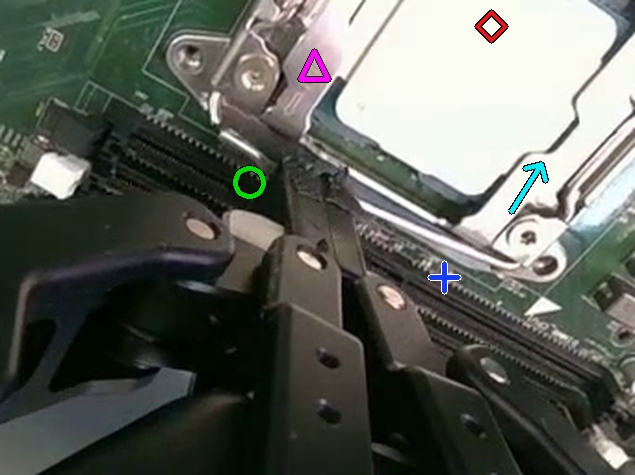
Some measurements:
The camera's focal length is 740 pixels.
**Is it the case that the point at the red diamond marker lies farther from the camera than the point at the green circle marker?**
Nope.

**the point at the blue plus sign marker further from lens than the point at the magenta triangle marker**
Yep.

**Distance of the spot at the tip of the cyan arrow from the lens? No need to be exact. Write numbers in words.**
One hundred fifty-six millimetres.

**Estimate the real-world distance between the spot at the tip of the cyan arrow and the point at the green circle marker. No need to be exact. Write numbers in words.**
Sixty-one millimetres.

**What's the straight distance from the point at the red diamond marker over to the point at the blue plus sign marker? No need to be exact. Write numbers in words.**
Sixty-one millimetres.

